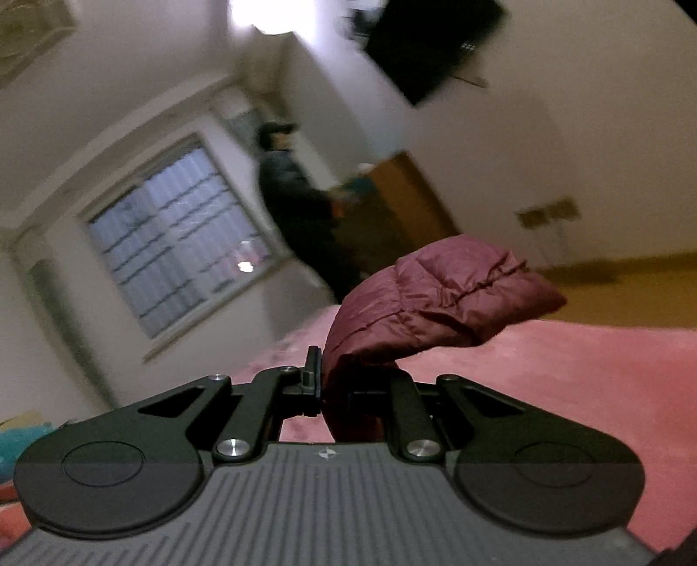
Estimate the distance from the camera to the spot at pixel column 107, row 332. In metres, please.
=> 2.42 m or so.
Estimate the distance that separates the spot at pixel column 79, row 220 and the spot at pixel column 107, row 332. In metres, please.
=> Somewhere around 1.18 m.
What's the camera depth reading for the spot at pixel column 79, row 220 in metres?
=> Estimated at 2.32 m.
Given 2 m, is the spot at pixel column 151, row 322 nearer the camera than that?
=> no
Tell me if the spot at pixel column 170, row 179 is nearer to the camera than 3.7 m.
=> yes
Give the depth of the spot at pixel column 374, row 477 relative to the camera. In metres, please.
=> Somewhere near 0.05 m.
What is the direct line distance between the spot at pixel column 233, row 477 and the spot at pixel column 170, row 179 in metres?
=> About 3.41 m.
